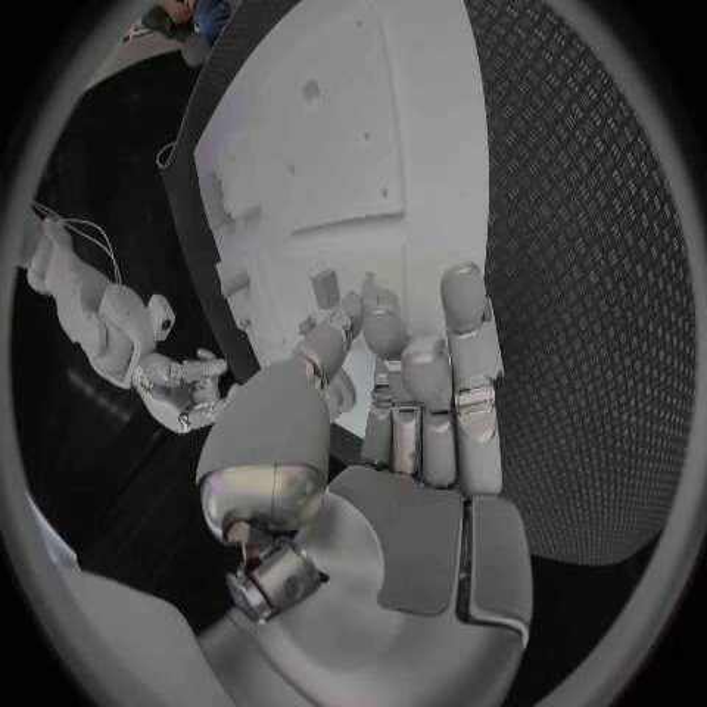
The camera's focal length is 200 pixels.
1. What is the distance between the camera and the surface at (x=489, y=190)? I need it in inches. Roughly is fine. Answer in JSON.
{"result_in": 3}
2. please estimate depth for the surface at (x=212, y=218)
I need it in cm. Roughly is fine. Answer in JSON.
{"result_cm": 19}
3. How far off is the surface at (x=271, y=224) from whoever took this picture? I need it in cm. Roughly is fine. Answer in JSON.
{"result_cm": 18}
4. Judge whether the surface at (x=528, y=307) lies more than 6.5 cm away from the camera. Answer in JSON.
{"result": true}
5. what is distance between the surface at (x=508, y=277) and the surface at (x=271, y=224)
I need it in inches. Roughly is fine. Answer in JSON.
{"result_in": 8}
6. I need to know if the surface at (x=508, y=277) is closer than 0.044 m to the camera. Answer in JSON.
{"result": false}
